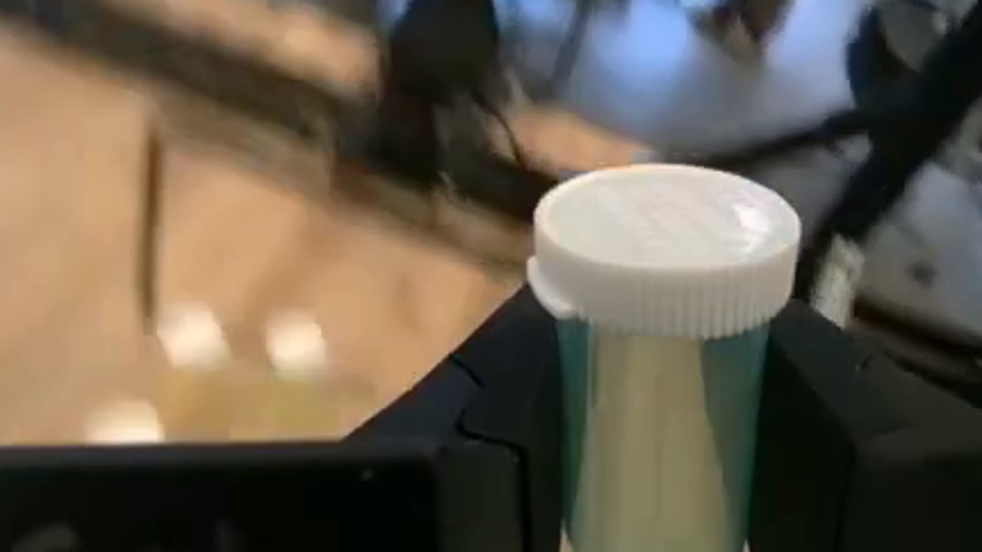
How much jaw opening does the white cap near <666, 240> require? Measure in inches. 1.0 inches
